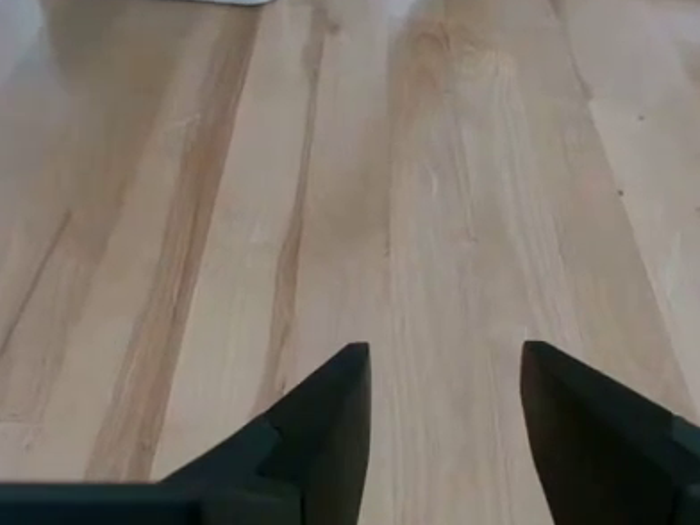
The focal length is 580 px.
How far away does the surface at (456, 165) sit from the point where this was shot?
Around 333 mm

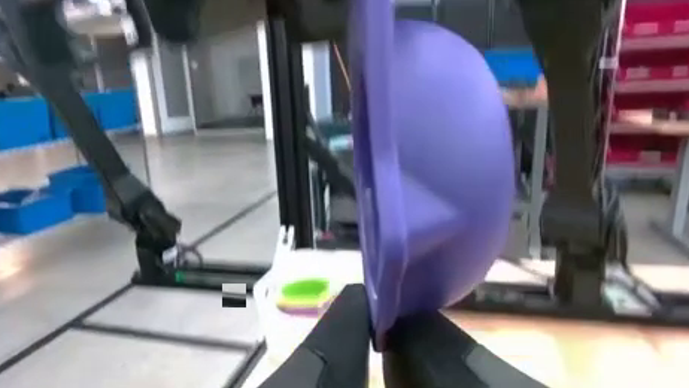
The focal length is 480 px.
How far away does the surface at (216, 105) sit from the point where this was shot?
Around 5586 mm

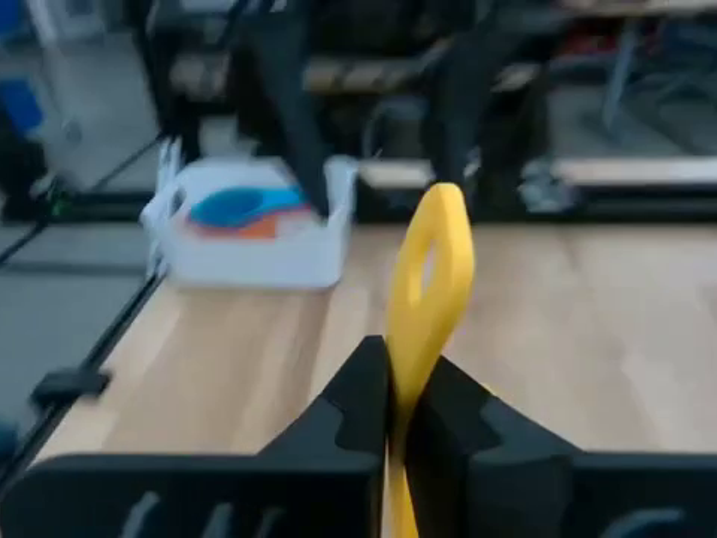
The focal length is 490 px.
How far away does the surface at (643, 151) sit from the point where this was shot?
Around 2619 mm

